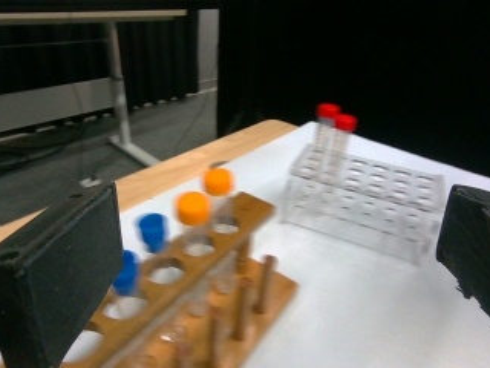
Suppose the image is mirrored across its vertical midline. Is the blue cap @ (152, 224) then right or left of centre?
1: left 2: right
2

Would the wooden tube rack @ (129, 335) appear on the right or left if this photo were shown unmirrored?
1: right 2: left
2

